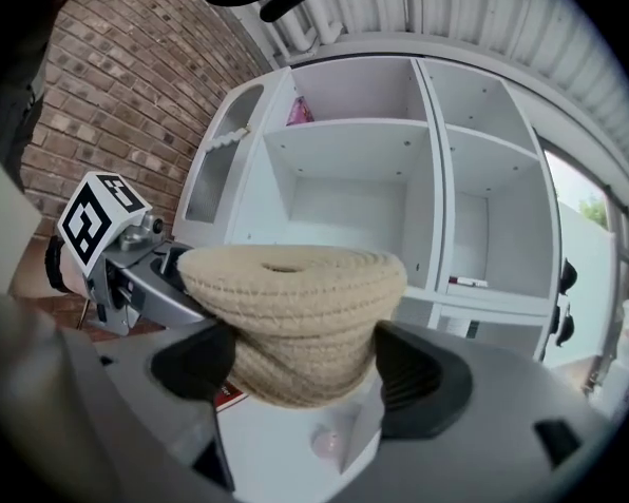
As for the spot at pixel x=448, y=266 and the spot at pixel x=216, y=322, the farther away is the spot at pixel x=448, y=266.
Taking depth into account, the spot at pixel x=293, y=137 and the cover seen at x=292, y=314 are 43.0 centimeters apart.
The depth of the cover seen at x=292, y=314 is 5.1 centimeters.
Relative to the camera, the spot at pixel x=366, y=124 sits at a depth of 26.6 centimeters.
The depth of the spot at pixel x=259, y=208 is 40.9 centimeters.
